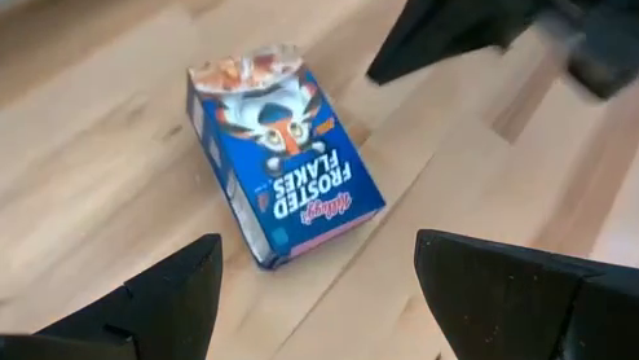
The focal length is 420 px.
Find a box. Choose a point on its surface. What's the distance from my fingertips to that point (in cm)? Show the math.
Where the fingertips would meet: at (317, 251), depth ≈ 11.0 cm
Box: at (282, 154), depth ≈ 23.4 cm
Forward = object depth - fingertip depth = 23.4 - 11.0 = 12.4 cm
Right of the fingertips ≈ -0.8 cm
Down from the fingertips ≈ -3.2 cm
Total distance = sqrt(forward^2 + right^2 + down^2) = sqrt(12.4^2 + (-0.8)^2 + (-3.2)^2) = 12.8 cm
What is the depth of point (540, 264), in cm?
7.0
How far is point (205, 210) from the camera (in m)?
0.259
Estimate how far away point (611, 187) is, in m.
0.350
